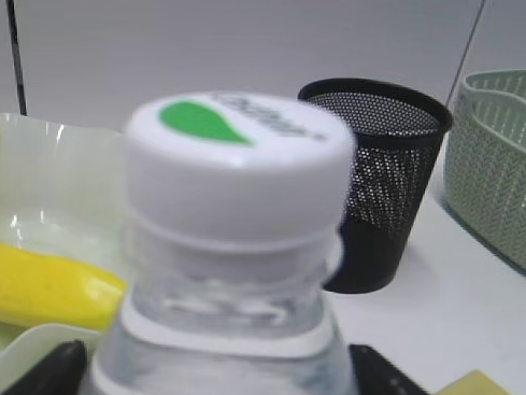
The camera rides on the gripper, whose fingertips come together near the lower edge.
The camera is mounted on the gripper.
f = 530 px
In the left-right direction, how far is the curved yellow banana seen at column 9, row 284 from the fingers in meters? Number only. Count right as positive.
-0.086
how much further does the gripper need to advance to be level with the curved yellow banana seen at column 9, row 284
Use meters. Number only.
0.104
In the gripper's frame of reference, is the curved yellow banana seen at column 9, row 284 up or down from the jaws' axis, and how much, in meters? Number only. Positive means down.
0.024
